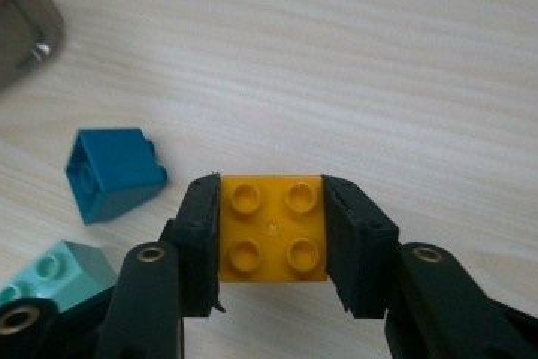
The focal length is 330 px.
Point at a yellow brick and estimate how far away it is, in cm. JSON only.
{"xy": [271, 228], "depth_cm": 9.6}
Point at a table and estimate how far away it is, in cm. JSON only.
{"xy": [410, 90], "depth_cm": 16.6}
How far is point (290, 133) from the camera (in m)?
0.163
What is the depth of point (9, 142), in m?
0.173
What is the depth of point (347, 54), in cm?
17.5
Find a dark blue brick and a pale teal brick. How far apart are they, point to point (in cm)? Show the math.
Dark blue brick: pixel (112, 174), depth: about 13.3 cm
Pale teal brick: pixel (56, 272), depth: about 11.7 cm
Gap across the image: about 3.9 cm
Depth gap = 13.3 - 11.7 = 1.6 cm
Straight-line distance = sqrt(gap across the image^2 + depth gap^2) = sqrt(3.9^2 + 1.6^2) = 4.2 cm
